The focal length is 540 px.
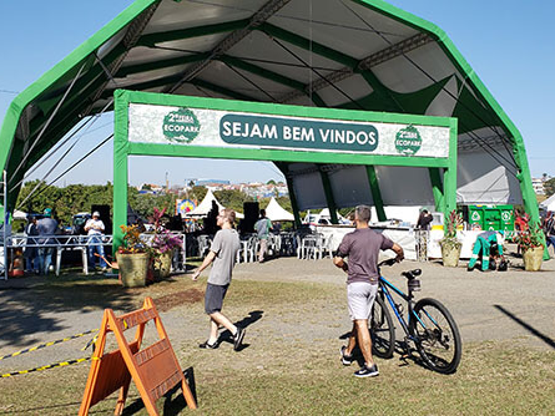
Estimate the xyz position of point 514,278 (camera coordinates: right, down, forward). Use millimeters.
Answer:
(5647, 1680, 12502)

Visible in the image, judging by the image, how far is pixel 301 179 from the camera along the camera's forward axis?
31.4m

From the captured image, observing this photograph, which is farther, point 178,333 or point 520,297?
point 520,297

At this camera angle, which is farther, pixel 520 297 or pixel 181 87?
pixel 181 87

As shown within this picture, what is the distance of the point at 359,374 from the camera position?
16.5 feet

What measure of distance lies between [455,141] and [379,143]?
281cm

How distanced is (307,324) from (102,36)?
922 centimetres

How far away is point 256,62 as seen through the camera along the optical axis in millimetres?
22148

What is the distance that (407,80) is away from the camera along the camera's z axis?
65.0 ft

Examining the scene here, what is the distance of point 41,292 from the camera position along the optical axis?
10.9 meters

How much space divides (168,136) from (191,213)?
22650 millimetres

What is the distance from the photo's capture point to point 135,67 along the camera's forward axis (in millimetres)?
19637

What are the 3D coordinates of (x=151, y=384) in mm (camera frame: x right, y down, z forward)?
(-919, 1292, 3991)

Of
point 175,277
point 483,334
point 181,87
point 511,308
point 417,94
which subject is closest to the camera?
point 483,334

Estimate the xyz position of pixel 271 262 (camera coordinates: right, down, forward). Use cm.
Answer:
(-19, 173, 1721)

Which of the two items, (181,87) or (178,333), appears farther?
(181,87)

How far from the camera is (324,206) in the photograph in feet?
96.9

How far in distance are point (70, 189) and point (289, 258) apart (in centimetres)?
3931

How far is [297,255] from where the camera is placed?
19.0 meters

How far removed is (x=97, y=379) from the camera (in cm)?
375

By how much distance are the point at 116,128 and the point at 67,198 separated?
41214mm

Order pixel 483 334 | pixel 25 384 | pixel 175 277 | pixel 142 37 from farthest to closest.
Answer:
pixel 142 37 > pixel 175 277 > pixel 483 334 > pixel 25 384

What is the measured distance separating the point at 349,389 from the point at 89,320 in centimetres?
476
